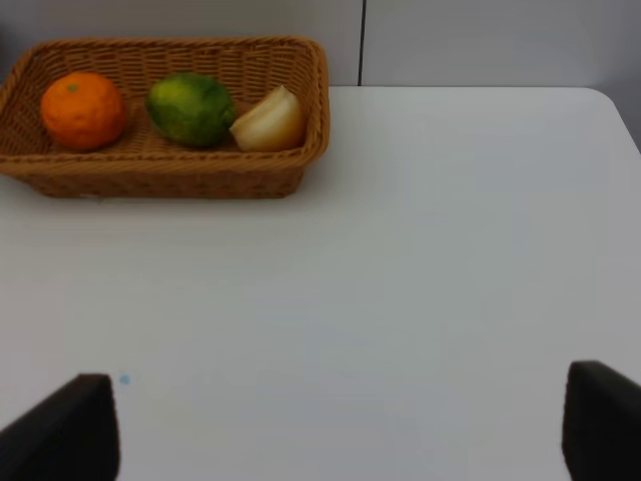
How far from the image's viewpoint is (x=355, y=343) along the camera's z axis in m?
0.44

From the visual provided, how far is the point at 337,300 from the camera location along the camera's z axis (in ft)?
1.53

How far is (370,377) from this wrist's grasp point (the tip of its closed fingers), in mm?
306

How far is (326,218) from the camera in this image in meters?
0.53

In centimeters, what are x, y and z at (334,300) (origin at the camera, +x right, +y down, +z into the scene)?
(1.1, 4.3, 46.7)

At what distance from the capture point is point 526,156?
59.5 centimetres

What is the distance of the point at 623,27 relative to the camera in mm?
630

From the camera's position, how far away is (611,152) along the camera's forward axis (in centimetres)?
59.7

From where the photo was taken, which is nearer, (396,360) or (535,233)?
(396,360)

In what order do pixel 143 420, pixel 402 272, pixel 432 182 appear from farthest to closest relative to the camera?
1. pixel 432 182
2. pixel 402 272
3. pixel 143 420

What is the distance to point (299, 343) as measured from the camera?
0.44 meters

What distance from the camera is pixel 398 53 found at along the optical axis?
2.145 ft

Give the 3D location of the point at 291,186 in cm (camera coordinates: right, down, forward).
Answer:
(-2.4, -5.2, 53.2)

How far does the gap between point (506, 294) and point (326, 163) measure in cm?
21.7

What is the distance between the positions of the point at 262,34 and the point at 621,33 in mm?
374

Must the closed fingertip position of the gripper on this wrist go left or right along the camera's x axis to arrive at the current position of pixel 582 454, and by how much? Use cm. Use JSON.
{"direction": "right", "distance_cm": 4.3}

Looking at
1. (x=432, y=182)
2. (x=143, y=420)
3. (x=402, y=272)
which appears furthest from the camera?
(x=432, y=182)

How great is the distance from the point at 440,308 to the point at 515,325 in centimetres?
5.5

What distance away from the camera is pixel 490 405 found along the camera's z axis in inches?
15.88

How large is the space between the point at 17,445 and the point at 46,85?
23.02 inches

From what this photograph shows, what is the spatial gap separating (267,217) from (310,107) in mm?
114

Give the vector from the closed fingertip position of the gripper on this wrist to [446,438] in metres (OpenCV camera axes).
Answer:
(0.076, 0.092, 0.267)

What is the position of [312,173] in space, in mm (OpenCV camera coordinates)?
(-6, -68, 578)

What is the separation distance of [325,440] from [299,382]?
0.04m

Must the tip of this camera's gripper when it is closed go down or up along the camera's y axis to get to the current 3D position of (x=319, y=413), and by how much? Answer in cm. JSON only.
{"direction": "down", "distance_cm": 8.0}

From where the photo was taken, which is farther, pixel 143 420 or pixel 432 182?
pixel 432 182

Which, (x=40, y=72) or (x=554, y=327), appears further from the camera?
(x=40, y=72)
